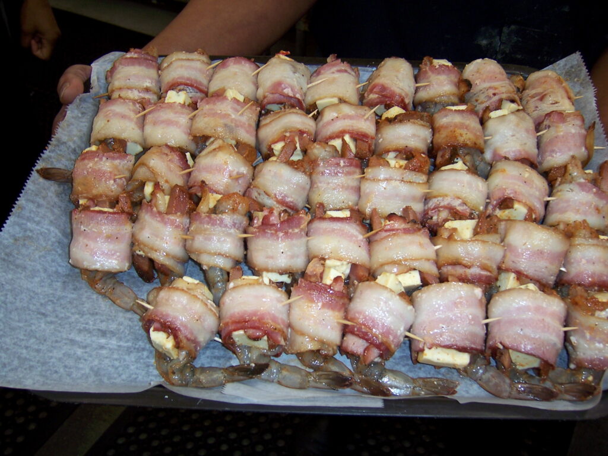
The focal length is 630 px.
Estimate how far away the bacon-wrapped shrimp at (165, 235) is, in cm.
51.7
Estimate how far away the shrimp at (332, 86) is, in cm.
56.4
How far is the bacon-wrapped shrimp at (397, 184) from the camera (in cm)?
54.0
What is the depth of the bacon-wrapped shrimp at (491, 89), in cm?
56.1
